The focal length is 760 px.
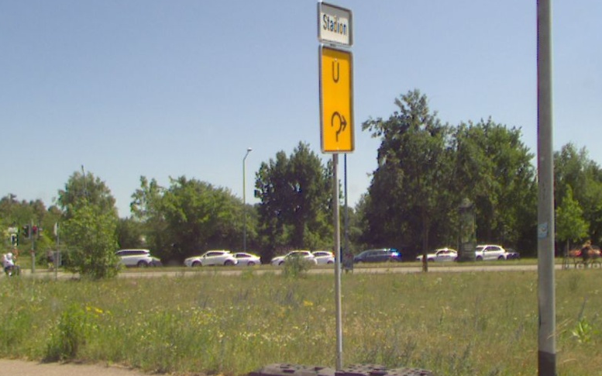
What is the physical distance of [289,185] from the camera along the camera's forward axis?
69.2m

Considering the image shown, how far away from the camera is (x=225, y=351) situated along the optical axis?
27.9 ft

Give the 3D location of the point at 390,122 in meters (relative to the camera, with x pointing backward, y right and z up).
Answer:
(-46.39, 5.38, 3.76)

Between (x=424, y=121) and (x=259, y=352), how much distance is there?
39303mm

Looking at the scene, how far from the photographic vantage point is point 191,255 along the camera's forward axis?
241 feet

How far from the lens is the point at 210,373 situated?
27.8 ft

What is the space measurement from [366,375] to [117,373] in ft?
11.5

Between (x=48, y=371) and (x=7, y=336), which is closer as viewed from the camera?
(x=48, y=371)

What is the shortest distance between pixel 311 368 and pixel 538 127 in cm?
294

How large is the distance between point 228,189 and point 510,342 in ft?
211

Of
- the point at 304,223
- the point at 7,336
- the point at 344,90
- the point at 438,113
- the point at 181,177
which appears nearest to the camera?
the point at 344,90

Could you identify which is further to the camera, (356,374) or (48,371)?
(48,371)

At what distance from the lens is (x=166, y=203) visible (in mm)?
65352

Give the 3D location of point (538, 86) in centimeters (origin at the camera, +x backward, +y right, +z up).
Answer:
(-652, 199, 81)

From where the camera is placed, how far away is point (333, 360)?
8776mm

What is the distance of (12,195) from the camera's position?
59333 mm

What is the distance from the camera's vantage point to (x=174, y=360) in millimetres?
8827

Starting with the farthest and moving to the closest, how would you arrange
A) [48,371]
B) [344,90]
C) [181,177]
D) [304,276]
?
[181,177], [304,276], [48,371], [344,90]

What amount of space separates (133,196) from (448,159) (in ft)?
115

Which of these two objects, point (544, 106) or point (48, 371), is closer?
point (544, 106)

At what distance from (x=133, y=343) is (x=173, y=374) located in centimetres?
113

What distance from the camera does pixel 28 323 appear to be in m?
10.9

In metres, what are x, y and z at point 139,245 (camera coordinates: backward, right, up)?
(-72.99, -15.69, -5.36)
